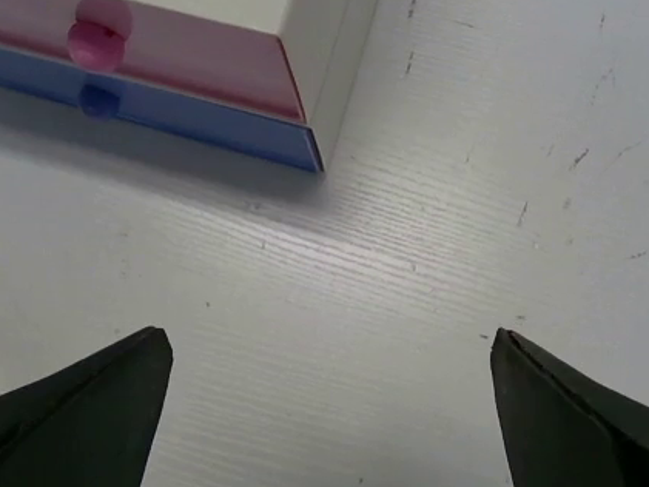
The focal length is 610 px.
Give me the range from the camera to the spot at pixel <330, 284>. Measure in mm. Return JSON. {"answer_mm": 323}
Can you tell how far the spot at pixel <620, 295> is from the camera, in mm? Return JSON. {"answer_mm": 309}
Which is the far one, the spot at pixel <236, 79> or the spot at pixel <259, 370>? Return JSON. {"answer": "spot at pixel <259, 370>"}
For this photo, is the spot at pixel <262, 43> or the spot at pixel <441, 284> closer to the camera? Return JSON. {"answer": "spot at pixel <262, 43>"}
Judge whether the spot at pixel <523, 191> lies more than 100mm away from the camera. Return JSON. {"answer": true}
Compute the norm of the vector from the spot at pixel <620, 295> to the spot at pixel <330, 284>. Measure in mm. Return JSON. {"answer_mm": 153}
